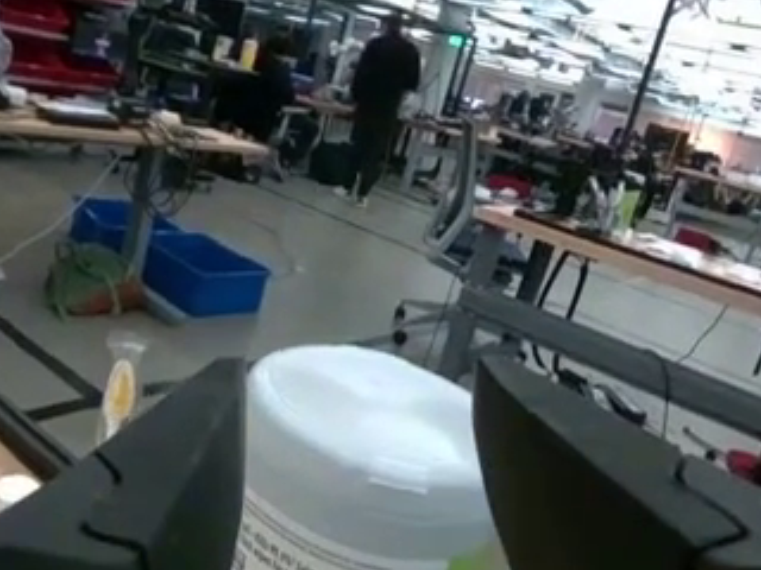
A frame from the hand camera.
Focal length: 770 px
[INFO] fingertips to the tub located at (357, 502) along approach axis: 10.8 cm
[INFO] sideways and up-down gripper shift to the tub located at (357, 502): 1.3 cm to the right and 10.5 cm down
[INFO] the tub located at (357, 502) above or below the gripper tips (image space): below
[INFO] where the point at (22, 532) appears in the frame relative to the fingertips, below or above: below
